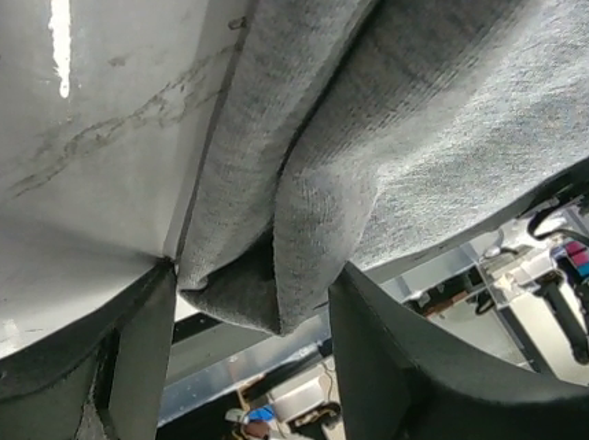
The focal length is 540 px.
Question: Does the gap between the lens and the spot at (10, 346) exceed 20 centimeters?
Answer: Nope

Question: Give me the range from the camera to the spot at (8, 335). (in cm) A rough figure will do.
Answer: Roughly 13 centimeters

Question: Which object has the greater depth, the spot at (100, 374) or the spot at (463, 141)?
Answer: The spot at (463, 141)

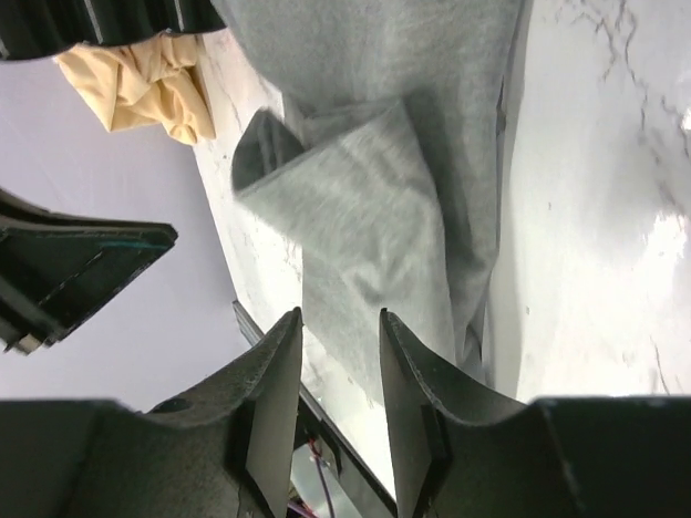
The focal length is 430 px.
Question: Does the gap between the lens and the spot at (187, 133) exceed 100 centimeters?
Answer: Nope

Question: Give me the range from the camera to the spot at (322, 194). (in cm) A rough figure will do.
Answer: Roughly 20 centimeters

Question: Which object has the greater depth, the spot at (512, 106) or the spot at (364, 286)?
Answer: The spot at (364, 286)

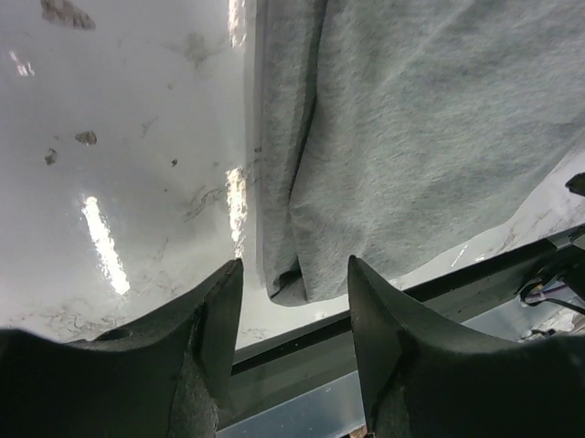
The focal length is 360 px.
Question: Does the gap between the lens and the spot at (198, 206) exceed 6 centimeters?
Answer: Yep

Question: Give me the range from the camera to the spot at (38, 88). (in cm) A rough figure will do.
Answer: Roughly 9 centimeters

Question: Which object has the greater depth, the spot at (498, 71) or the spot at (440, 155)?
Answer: The spot at (440, 155)

